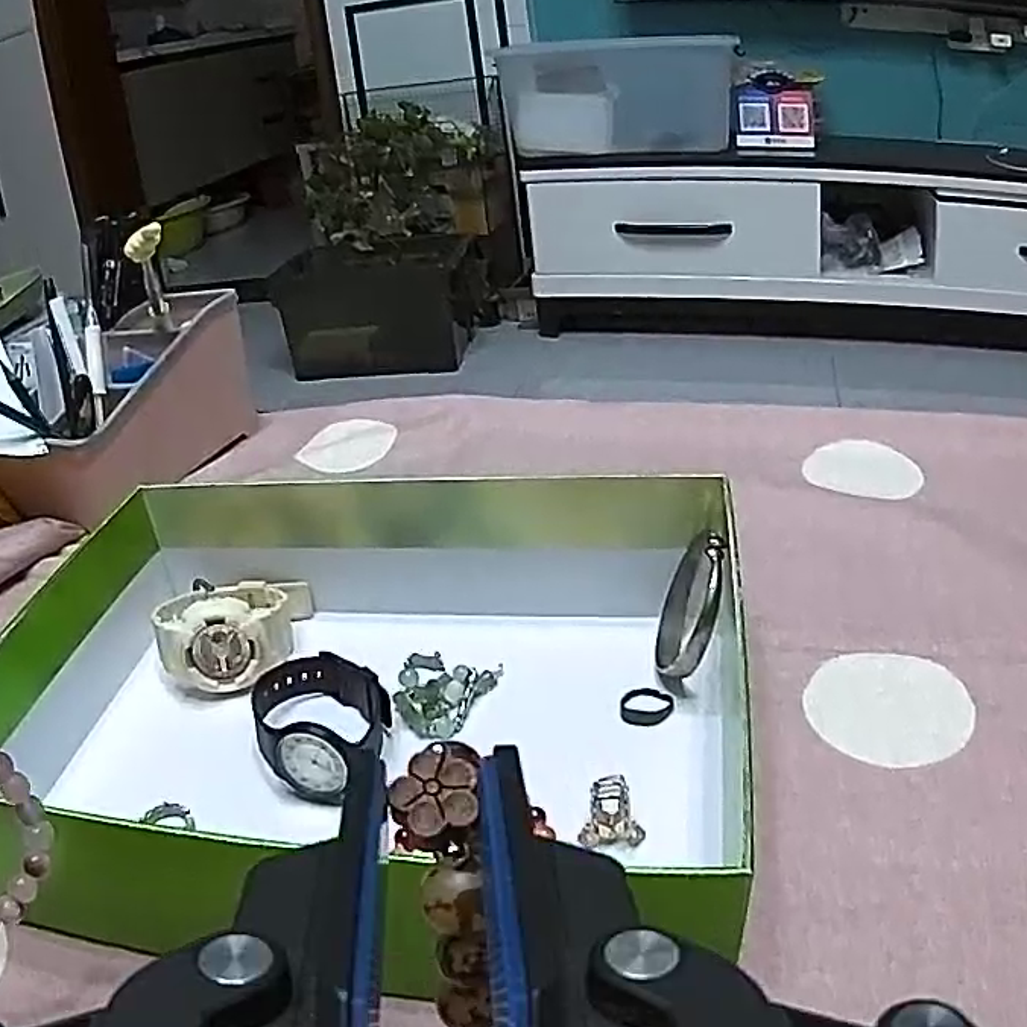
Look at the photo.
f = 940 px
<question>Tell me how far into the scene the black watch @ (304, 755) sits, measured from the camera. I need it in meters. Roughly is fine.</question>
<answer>That's 0.34 m.</answer>
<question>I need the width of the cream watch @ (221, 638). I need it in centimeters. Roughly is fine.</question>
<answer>Around 6 cm, I'd say.</answer>
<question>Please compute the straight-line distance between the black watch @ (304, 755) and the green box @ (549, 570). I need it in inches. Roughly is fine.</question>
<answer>About 5 in apart.</answer>
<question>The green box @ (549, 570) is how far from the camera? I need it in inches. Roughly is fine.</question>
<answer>The depth is 16 in.</answer>
